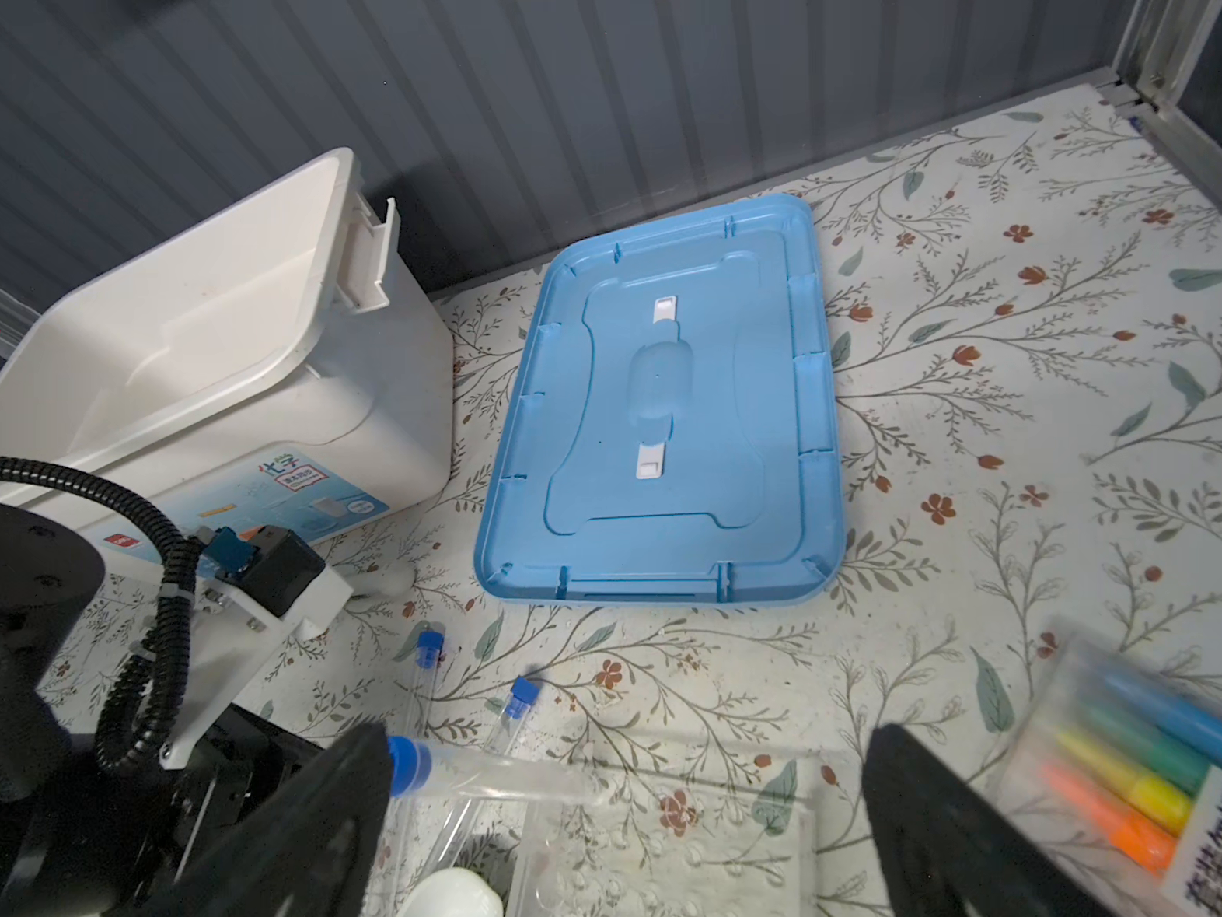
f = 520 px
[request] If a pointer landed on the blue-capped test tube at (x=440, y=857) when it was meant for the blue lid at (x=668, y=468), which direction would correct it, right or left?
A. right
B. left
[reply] A.
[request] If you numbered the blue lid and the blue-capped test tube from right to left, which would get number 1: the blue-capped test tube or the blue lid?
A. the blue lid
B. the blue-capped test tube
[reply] A.
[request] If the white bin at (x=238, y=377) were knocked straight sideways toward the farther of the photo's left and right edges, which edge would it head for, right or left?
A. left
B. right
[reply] B.
